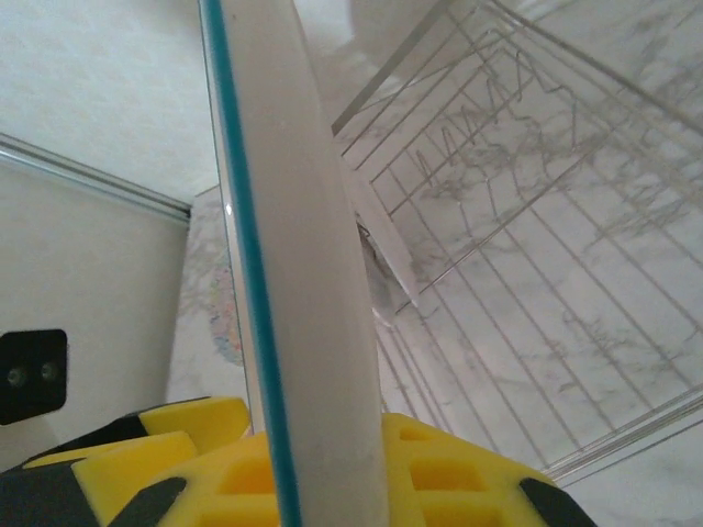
Q1. From where the camera is, is the spot at 356,33 the more distant one compared to the spot at 616,154?
(1) Yes (2) No
A1. (1)

Q2. please estimate depth for the spot at 579,378
(1) 363 mm (2) 169 mm
A2. (1)

Q3. Distance from camera to the spot at 400,136: does it exceed 200 mm?
(1) Yes (2) No
A3. (1)

Q4. Can you measure the spot at 400,136 to the spot at 443,182?
(1) 205 mm (2) 105 mm (3) 788 mm (4) 402 mm
A4. (2)

Q5. Determine whether the spot at 343,73 is positioned at a distance of less than 240 mm from the camera.
(1) Yes (2) No
A5. (2)

Q6. Which is nearest the camera out of the spot at 443,182 and the spot at 626,394?
(1) the spot at 626,394 (2) the spot at 443,182
A6. (1)

